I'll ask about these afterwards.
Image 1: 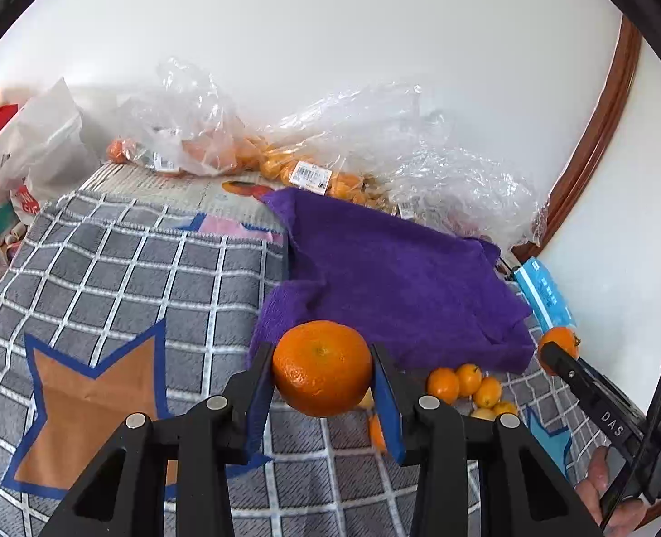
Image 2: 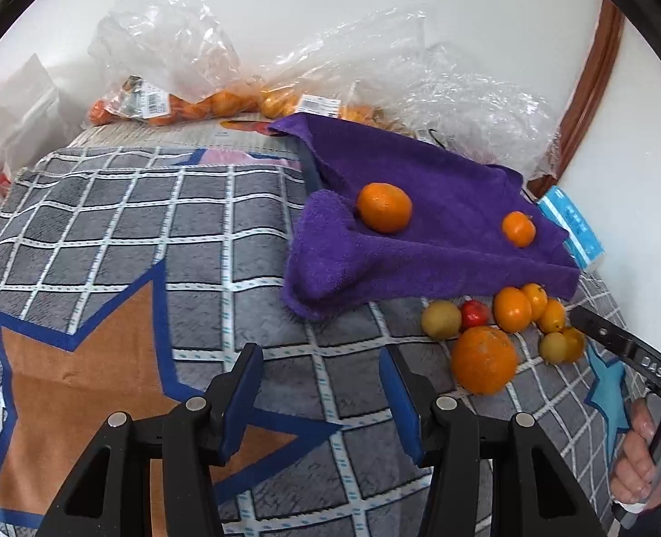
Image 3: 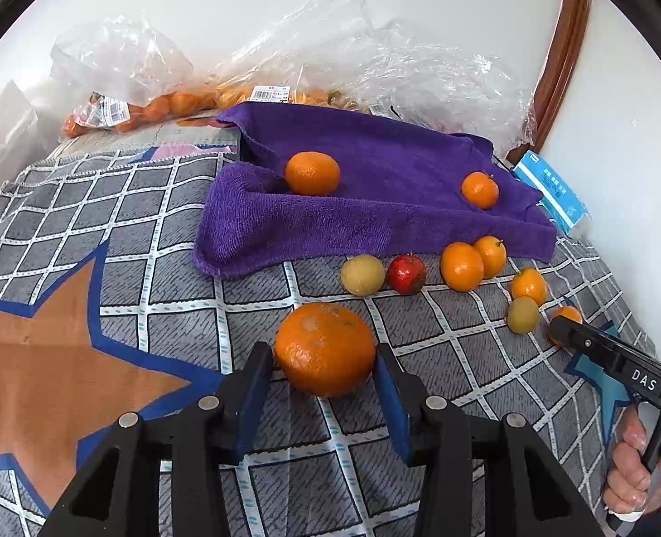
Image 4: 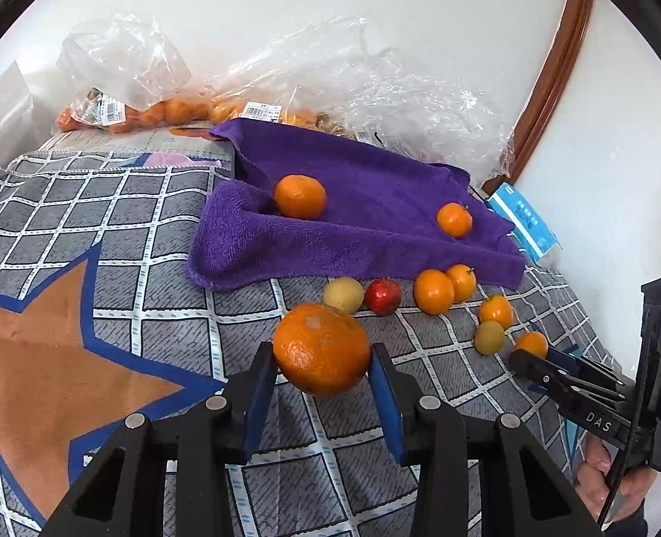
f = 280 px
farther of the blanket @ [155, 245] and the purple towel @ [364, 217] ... The purple towel
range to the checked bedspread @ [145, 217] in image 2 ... 15.6 cm
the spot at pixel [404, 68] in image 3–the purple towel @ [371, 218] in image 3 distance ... 31.8 cm
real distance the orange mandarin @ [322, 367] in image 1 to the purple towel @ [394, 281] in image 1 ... 23.9 cm
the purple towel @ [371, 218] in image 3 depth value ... 16.2 cm
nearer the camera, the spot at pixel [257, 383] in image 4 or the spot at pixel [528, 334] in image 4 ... The spot at pixel [257, 383] in image 4
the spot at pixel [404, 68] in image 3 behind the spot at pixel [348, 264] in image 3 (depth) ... 16.6 cm
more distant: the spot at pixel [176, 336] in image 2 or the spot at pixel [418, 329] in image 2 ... The spot at pixel [418, 329] in image 2
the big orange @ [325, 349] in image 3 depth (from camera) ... 9.7 cm
